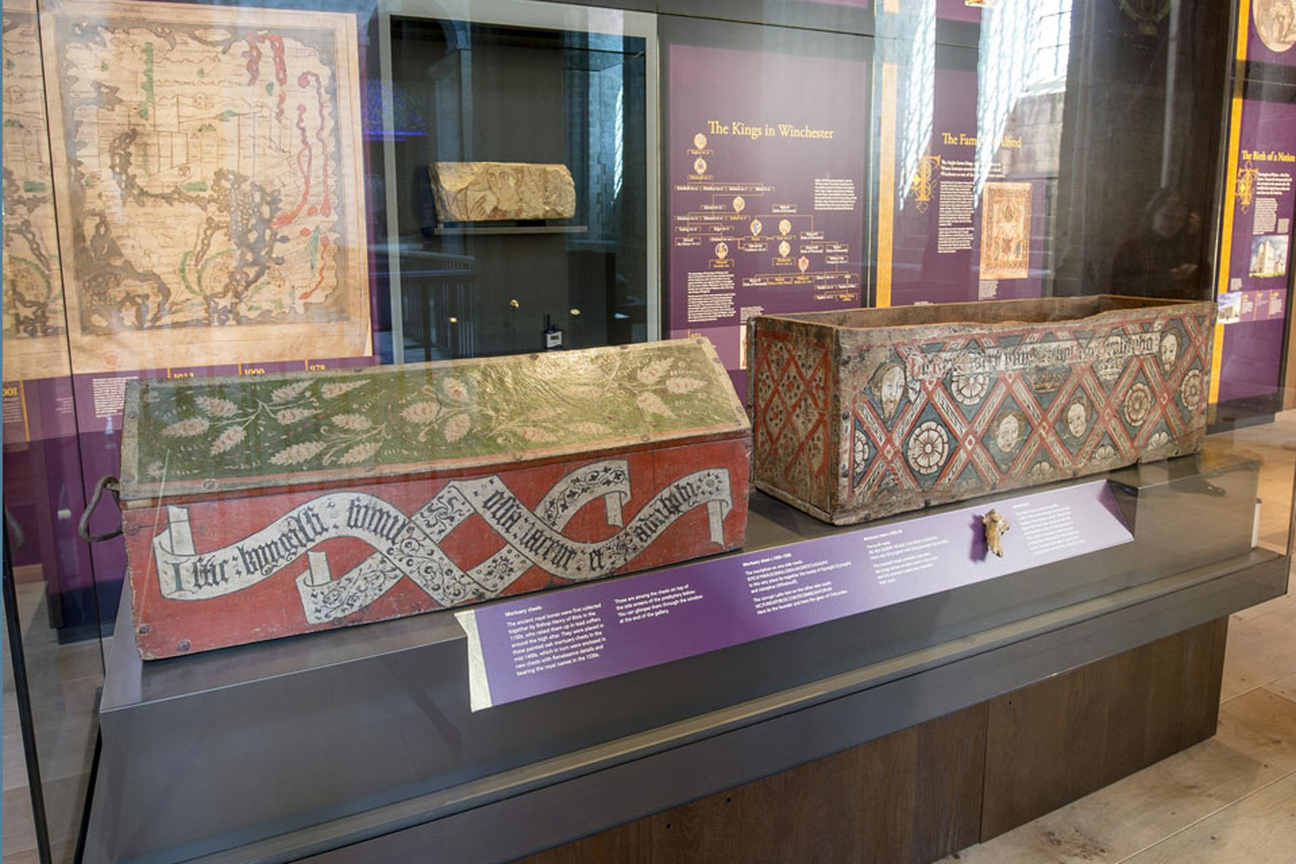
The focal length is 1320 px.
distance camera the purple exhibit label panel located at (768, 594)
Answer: Approx. 2.15 meters.
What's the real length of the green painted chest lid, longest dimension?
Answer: Approx. 0.90 meters.
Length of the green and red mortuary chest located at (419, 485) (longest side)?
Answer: Approx. 0.91 meters.
